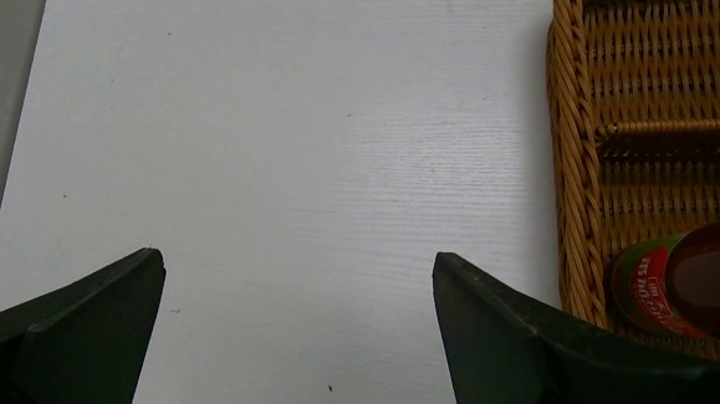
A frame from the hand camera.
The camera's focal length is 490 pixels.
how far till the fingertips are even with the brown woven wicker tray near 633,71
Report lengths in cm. 19.0 cm
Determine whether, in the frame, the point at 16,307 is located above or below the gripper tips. below
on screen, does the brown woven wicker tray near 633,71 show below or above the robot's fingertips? above
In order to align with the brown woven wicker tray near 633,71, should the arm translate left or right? right
